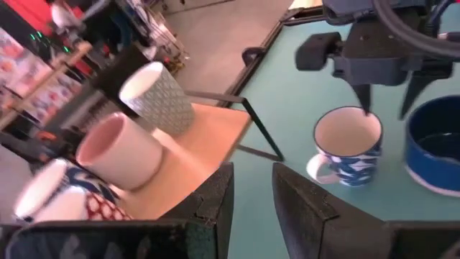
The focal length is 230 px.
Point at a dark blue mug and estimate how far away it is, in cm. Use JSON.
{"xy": [433, 122], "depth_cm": 31.9}
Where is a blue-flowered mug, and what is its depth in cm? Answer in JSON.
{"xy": [60, 175], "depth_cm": 29.7}
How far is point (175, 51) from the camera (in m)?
3.491
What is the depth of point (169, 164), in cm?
38.2
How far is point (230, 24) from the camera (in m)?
3.250
